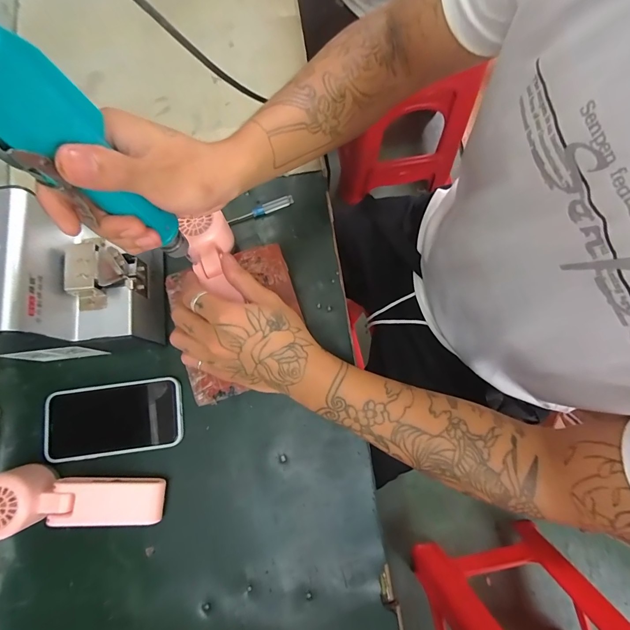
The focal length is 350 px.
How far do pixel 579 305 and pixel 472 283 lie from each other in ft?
0.441

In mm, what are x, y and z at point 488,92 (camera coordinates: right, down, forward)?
(148, -190, 300)

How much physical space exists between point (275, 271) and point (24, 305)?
21.9 centimetres

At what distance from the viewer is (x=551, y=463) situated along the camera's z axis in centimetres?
29.2

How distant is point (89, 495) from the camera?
1.141 ft

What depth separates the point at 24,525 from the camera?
333mm

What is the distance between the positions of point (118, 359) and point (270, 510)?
0.790ft

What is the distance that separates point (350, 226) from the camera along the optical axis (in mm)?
637

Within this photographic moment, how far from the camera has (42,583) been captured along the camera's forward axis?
0.357 metres

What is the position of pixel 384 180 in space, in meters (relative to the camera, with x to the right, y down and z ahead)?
(0.219, -0.426, 1.110)

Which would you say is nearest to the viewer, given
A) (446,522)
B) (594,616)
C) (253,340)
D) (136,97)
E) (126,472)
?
(253,340)

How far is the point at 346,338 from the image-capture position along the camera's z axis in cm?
40.6

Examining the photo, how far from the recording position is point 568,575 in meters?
0.759

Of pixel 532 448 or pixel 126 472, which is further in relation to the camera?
pixel 126 472

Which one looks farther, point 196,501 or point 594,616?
point 594,616

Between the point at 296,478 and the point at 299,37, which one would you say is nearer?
the point at 296,478

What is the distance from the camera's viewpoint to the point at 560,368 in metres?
0.305

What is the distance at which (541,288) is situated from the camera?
27.9 cm

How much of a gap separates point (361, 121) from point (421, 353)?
388 millimetres

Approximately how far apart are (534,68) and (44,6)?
66.9 cm

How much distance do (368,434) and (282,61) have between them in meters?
0.539

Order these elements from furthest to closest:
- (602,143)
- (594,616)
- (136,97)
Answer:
(594,616)
(136,97)
(602,143)

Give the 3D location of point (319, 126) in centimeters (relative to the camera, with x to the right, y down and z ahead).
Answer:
(0.4, -17.6, 32.8)
